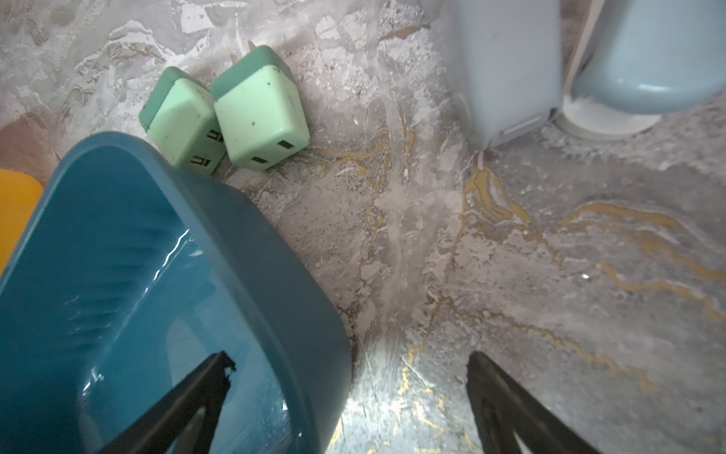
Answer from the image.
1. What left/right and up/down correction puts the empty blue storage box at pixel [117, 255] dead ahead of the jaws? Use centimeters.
Jog 14.1 centimetres to the left and 0.3 centimetres up.
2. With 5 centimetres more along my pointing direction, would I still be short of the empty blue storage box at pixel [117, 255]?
yes
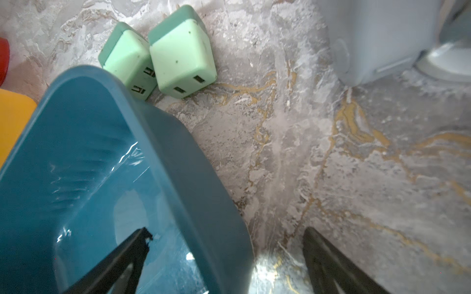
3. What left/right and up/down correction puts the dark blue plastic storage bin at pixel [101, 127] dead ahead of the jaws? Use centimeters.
Jog 10.1 centimetres to the left and 4.1 centimetres up.
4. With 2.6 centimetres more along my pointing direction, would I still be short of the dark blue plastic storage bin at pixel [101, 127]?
yes
